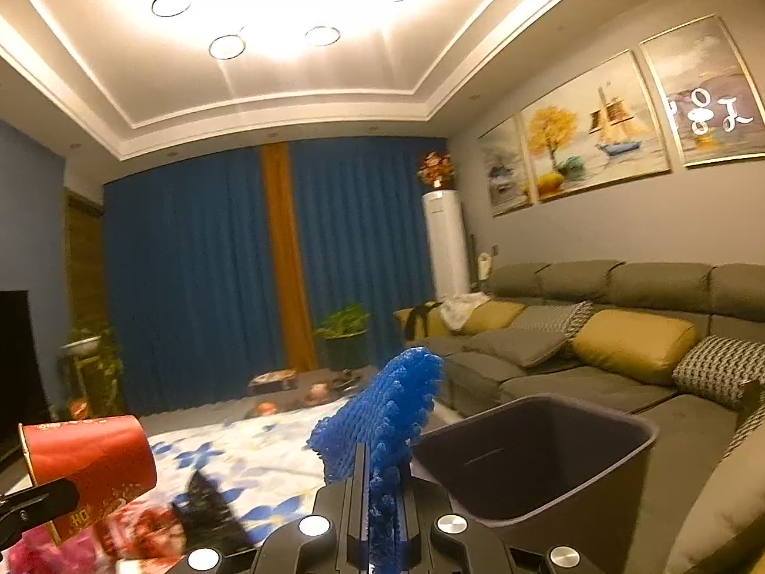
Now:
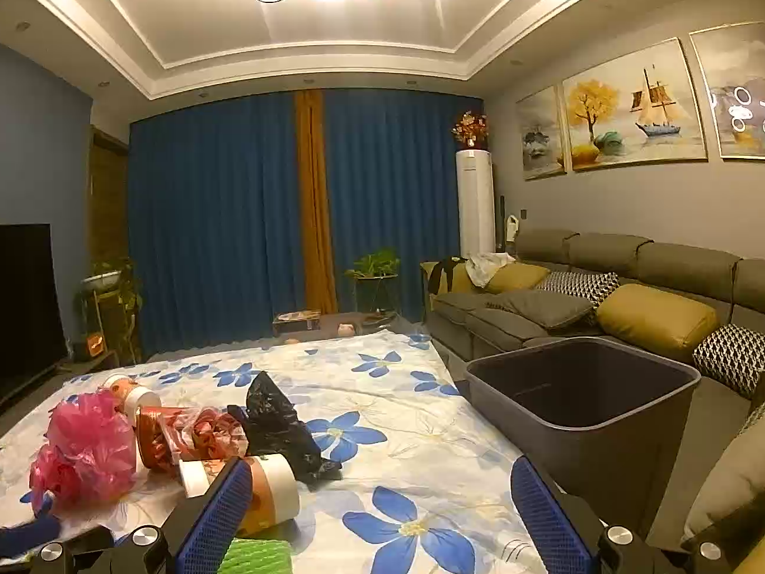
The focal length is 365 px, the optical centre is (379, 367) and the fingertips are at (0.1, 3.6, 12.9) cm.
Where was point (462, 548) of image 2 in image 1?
out of view
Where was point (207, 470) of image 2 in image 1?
[143, 571]
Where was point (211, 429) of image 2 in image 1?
[148, 530]
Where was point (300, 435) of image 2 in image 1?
[234, 530]
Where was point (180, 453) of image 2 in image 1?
[125, 550]
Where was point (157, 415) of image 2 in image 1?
[106, 512]
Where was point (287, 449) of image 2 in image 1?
[220, 544]
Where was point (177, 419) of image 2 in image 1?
[124, 516]
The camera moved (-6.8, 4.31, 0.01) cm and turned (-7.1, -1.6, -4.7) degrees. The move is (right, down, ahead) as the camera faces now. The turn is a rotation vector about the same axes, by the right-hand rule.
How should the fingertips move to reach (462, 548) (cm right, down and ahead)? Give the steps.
Same point in image 1: out of view, so can't triangulate
Depth by eye ≈ 22.5 cm
Right of the camera ≈ 5.8 cm
Down from the camera ≈ 12.5 cm
From the fingertips = (right, down, depth) − fingertips = (5.8, 12.5, 22.5) − (0.1, 3.6, 12.9) = (5.7, 8.9, 9.6) cm
Between the fingers? no
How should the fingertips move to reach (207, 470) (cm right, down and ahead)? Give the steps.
Same point in image 1: (143, 571)
Lens distortion: too large to triangulate
Depth by eye ≈ 22.0 cm
Right of the camera ≈ -11.6 cm
Down from the camera ≈ 7.0 cm
From the fingertips = (right, down, depth) − fingertips = (-11.6, 7.0, 22.0) − (0.1, 3.6, 12.9) = (-11.7, 3.4, 9.1) cm
Between the fingers? no
